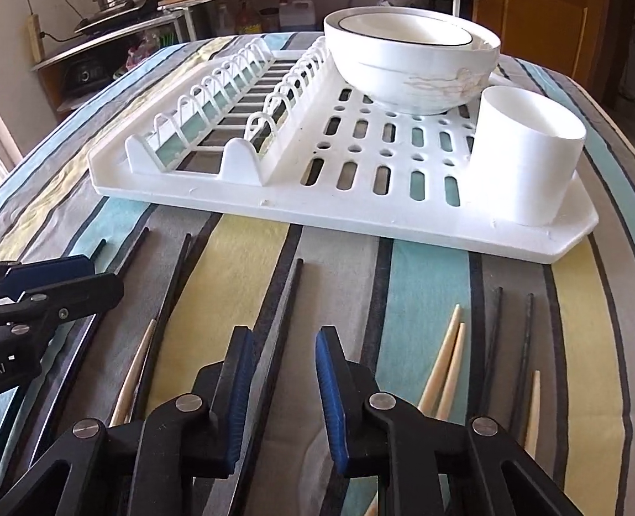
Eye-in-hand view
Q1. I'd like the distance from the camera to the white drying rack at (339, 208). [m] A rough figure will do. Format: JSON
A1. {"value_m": 0.19}

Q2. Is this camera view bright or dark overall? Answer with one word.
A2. Bright

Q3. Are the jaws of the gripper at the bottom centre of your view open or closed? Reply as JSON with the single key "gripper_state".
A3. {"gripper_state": "open"}

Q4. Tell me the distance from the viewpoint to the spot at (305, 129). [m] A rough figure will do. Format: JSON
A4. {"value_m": 0.25}

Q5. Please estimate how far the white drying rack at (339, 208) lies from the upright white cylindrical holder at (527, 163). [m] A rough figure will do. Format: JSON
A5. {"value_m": 0.11}

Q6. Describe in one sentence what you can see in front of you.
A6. Black gripper jaws with blue pads reach over a striped tablecloth where dark and light wooden chopsticks lie in front of a white dish rack holding stacked bowls and a white cylindrical holder.

